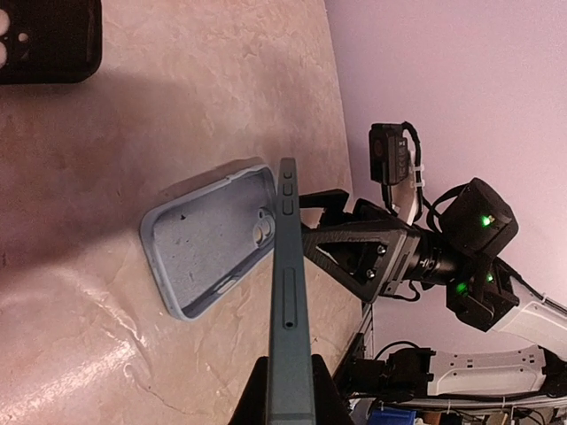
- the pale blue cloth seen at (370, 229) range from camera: no pale blue cloth in view
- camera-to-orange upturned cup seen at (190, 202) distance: no orange upturned cup in this image
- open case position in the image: (213, 240)
